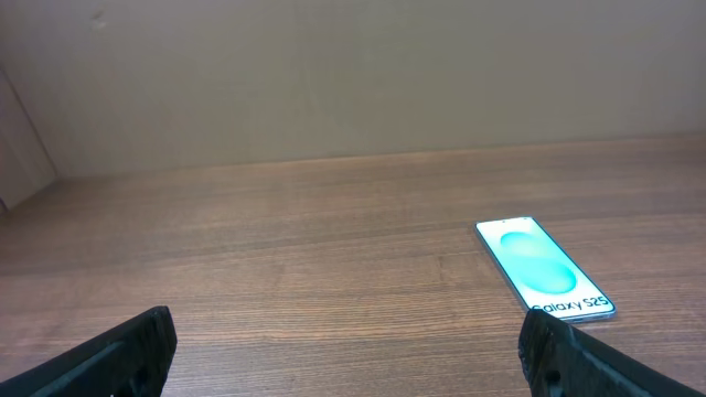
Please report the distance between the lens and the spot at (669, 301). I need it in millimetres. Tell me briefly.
Around 299 millimeters.
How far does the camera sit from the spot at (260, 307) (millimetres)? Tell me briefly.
I'd say 330 millimeters.
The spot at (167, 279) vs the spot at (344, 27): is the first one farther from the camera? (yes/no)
No
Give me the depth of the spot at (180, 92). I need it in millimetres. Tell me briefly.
Looks like 561 millimeters.
